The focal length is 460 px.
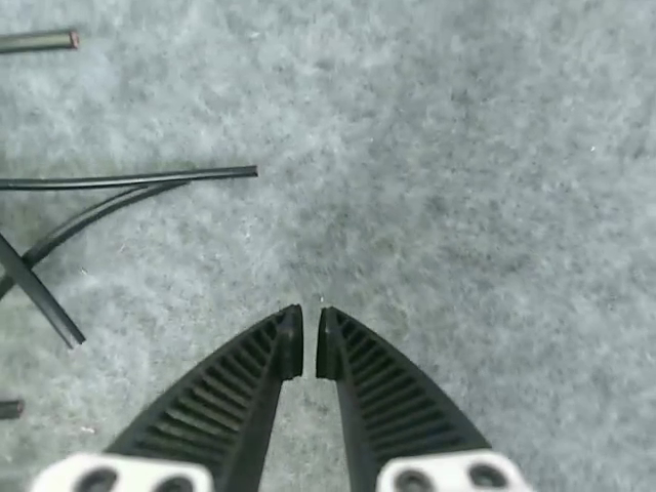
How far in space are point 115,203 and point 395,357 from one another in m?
0.098

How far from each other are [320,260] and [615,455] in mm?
112

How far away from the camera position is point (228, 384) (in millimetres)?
98

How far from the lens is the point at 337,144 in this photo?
0.479ft

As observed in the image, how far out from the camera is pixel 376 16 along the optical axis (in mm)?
146

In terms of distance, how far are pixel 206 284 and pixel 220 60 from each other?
0.070 meters

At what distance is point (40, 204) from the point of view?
0.146 meters

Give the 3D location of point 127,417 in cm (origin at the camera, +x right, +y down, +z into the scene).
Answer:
(-6.2, 5.6, 14.9)

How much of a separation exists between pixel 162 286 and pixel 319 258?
0.050 m

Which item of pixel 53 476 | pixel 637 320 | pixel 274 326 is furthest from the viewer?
pixel 637 320

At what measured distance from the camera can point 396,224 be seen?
0.146m

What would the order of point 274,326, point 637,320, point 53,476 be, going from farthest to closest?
point 637,320, point 274,326, point 53,476

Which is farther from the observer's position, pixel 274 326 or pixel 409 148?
pixel 409 148

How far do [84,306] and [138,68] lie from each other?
3.01 inches

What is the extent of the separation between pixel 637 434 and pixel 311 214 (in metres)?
0.124

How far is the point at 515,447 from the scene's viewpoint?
0.483 ft

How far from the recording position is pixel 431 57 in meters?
0.146

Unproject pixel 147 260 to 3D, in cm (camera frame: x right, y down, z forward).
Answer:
(-5.5, 0.6, 14.6)

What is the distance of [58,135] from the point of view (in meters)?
0.145

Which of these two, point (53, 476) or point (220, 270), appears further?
point (220, 270)

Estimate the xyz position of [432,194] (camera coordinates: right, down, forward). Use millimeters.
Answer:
(34, -15, 146)

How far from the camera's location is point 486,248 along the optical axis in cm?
14.6
